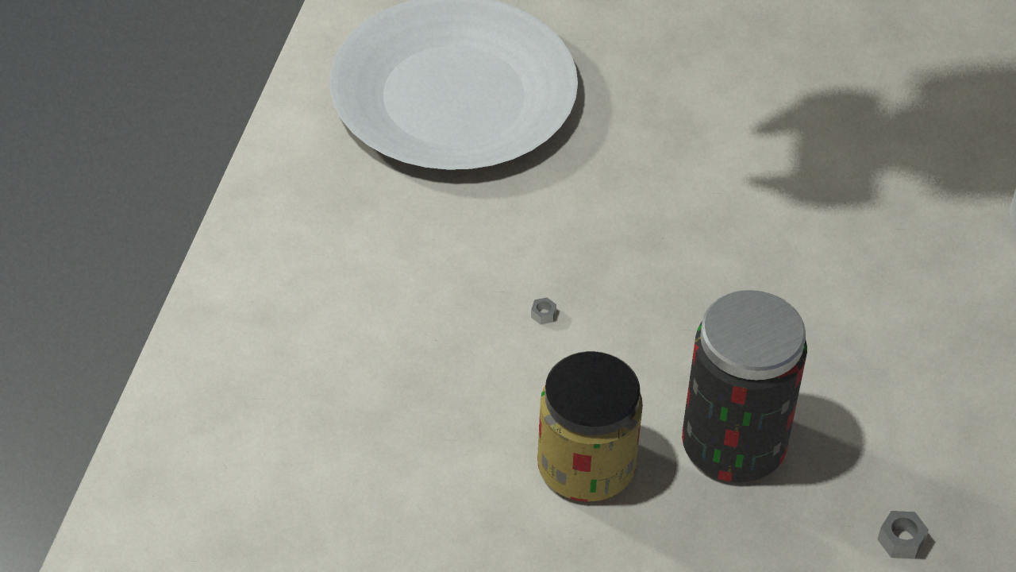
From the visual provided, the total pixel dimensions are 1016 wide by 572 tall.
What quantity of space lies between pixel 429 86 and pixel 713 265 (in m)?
0.325

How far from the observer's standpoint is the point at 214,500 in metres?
1.650

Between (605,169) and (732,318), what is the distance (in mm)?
334

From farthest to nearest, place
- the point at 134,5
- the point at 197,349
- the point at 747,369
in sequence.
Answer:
the point at 134,5 → the point at 197,349 → the point at 747,369

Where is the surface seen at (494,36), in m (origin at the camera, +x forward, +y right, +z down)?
(1.982, -0.013, -0.234)

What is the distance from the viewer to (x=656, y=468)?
1678mm

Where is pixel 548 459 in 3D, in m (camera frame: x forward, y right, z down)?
(1.633, 0.032, 0.134)

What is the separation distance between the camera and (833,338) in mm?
1767

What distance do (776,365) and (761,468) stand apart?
0.413 ft

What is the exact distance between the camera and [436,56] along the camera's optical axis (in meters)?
1.971

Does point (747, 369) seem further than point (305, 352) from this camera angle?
No

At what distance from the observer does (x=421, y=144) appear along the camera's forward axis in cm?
189.4

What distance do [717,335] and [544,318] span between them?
0.226 meters

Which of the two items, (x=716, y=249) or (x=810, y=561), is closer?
(x=810, y=561)

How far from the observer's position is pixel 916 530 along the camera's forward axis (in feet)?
5.349

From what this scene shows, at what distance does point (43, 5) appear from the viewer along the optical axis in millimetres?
2891

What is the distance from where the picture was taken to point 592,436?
159.0 cm
